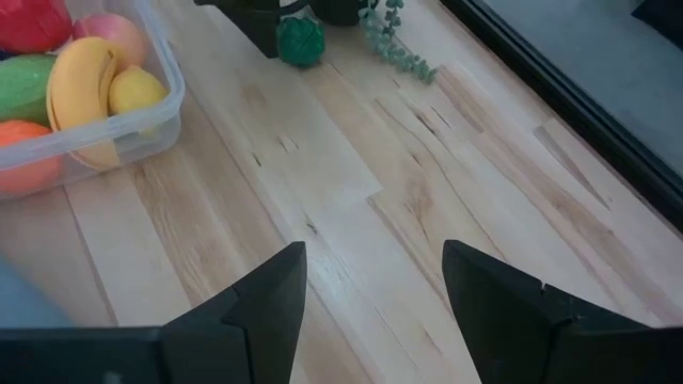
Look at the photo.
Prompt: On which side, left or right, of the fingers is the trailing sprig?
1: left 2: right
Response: 2

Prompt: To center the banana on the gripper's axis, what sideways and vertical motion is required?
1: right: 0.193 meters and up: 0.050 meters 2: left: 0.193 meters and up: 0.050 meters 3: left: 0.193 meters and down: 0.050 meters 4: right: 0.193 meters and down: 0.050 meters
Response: 2

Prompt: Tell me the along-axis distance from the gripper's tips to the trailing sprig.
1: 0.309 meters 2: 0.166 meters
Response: 1

